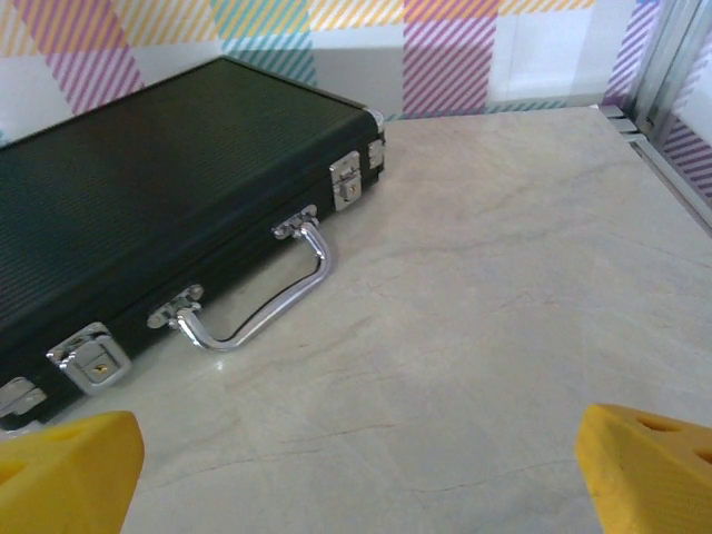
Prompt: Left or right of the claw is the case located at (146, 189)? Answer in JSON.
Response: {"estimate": "left"}

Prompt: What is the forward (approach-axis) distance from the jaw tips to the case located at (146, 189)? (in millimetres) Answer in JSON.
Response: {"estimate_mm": 200}

